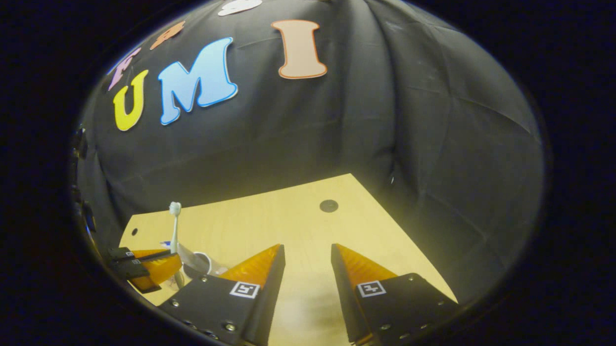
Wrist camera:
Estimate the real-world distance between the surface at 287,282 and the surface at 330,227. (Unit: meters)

0.182 meters

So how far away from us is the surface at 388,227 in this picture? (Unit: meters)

0.351 meters

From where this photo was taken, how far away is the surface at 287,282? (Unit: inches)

9.4 inches

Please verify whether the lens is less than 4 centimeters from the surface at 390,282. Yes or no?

no

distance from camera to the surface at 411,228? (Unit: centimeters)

46.7 centimeters

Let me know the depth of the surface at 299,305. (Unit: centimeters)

19.0 centimeters

